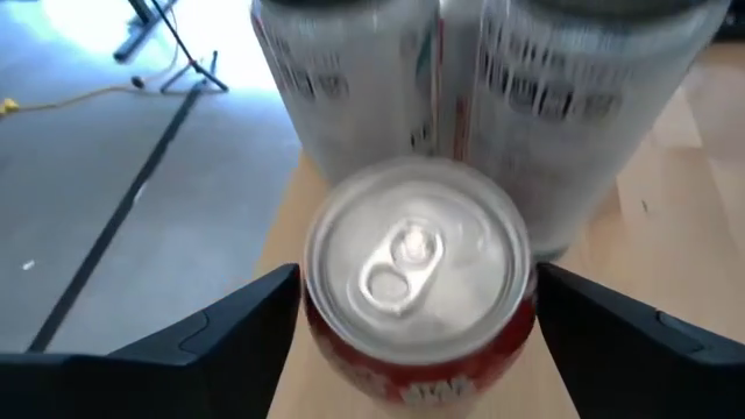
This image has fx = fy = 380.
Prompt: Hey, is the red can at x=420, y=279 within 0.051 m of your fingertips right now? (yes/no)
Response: Yes.

